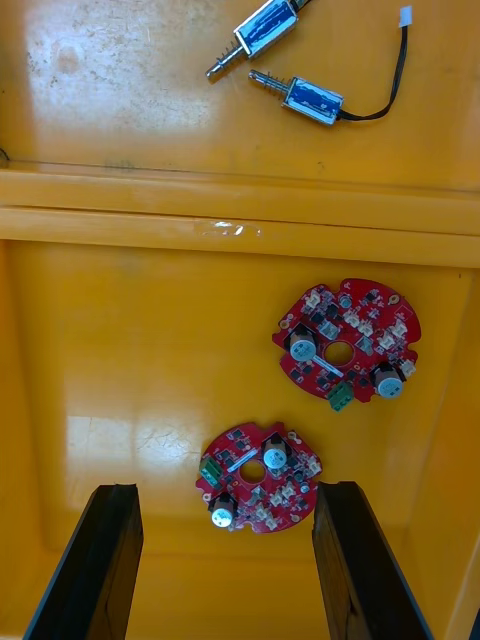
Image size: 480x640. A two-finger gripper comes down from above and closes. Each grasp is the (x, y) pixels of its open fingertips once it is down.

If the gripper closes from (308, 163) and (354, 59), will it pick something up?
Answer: Yes

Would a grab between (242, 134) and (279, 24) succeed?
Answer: No

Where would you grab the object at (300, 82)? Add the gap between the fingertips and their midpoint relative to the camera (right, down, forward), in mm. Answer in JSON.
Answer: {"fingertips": [[279, 130], [305, 60]], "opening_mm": 37, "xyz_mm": [34, -119, 217]}

